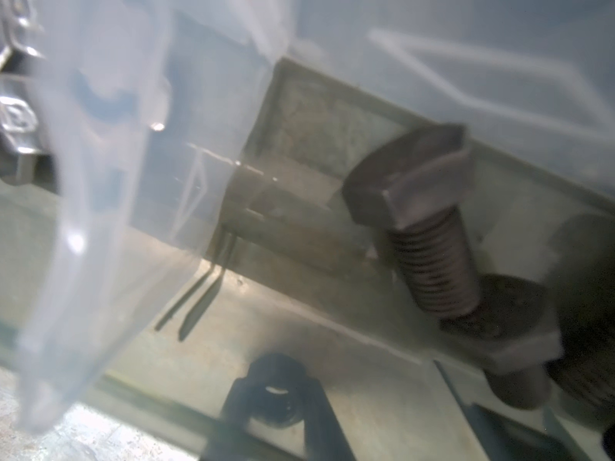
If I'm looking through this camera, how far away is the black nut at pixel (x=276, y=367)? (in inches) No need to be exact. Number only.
4
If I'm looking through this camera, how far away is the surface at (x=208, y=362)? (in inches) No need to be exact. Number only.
4
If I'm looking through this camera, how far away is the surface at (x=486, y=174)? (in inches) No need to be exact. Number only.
3
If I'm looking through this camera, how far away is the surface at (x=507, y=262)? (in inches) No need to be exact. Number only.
3
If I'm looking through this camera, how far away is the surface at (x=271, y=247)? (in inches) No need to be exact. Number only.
3
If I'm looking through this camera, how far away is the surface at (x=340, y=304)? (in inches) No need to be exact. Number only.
3
